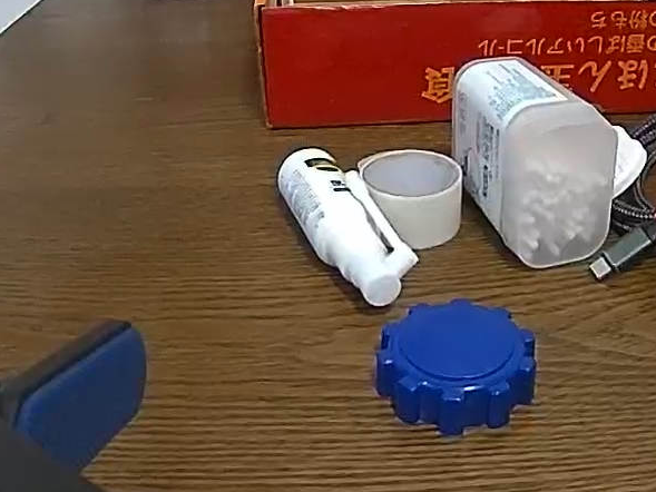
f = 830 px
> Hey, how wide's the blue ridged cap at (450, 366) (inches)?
2.0in
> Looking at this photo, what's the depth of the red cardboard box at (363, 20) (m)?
0.436m
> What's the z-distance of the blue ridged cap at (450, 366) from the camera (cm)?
25.8cm
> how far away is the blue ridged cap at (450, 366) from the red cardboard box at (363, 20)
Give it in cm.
22.4cm
